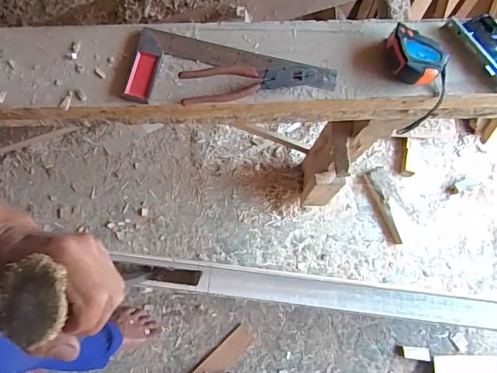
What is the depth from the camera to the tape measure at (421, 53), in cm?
61.8
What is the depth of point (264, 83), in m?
0.590
